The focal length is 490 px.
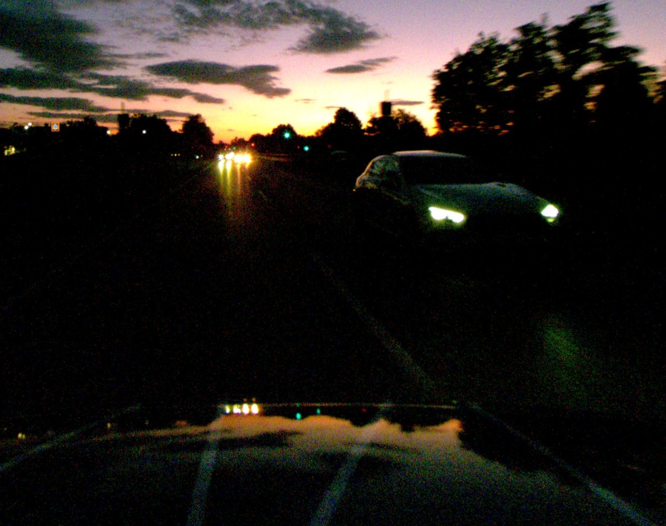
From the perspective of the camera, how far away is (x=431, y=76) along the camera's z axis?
43708mm

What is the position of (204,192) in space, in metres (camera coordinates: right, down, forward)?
(-5.13, -2.70, 18.94)

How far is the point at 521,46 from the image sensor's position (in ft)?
110

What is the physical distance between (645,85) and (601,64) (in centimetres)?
914

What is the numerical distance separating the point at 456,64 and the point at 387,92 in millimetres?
22965

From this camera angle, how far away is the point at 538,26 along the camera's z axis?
107 ft

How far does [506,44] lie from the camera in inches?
1538

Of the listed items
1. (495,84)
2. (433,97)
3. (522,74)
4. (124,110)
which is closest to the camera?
(124,110)

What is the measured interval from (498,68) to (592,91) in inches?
246

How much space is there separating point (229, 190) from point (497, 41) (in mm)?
30062

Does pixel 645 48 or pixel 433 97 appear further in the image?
pixel 433 97

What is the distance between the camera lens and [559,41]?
31077 mm

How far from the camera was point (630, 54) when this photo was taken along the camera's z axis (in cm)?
3366

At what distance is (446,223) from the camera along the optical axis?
8.12 meters

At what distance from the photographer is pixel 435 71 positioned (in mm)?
42782

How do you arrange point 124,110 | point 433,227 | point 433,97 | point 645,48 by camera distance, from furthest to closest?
point 433,97
point 645,48
point 124,110
point 433,227

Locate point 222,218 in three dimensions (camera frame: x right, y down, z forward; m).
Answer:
(-2.74, -1.05, 11.91)

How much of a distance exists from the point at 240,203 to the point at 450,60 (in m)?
33.1

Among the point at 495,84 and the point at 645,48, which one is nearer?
the point at 645,48

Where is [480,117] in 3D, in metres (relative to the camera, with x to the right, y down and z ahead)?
(11.66, -11.90, 41.38)

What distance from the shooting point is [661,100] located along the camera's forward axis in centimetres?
2749

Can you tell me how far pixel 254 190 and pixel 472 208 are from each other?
1328 cm
